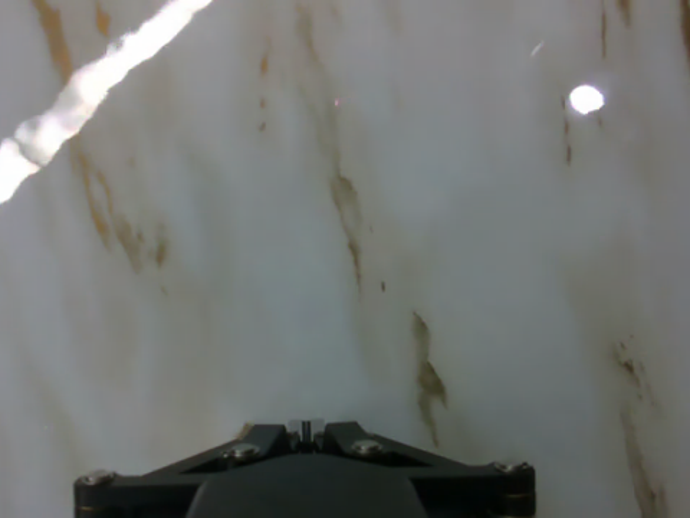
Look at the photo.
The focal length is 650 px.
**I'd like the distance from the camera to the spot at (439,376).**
It's about 277 millimeters away.

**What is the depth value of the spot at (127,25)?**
I'd say 284 millimeters.

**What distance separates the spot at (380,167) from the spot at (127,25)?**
It's about 129 millimeters.

